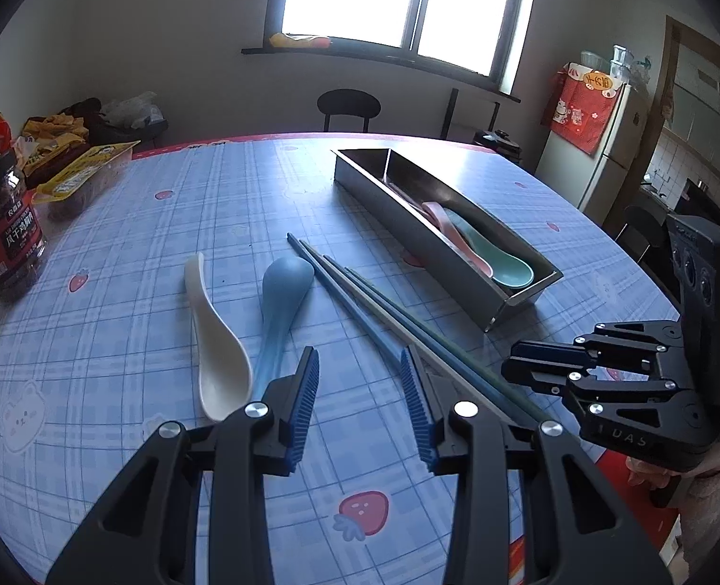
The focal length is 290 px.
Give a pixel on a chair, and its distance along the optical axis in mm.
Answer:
(349, 108), 972 mm

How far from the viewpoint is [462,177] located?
17.91 inches

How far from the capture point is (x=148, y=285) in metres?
0.190

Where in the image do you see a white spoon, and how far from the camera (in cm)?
[215, 354], 15.1 cm

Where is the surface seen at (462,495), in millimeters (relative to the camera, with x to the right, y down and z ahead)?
(23, 45, 51)

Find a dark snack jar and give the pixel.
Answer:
(8, 226)

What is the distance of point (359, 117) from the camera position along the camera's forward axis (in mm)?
1136

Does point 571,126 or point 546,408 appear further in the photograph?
point 571,126

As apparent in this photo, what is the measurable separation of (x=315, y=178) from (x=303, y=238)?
138mm

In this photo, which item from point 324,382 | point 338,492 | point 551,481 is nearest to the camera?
point 551,481

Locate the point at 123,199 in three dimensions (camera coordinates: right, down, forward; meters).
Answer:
(-0.310, -0.118, 0.274)

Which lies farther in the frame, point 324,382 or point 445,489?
point 324,382

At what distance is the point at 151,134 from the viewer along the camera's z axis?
0.686m

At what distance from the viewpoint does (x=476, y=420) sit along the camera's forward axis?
7.1cm

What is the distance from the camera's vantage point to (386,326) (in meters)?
0.203

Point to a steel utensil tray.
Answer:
[516,307]

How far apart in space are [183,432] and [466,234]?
0.903ft

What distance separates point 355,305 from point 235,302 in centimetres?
8.7

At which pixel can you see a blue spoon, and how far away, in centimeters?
[281, 292], 19.0 centimeters

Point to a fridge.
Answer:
[597, 159]

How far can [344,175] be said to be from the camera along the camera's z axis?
1.090ft

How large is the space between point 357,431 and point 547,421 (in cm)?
10.4

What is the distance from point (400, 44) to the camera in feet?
3.504
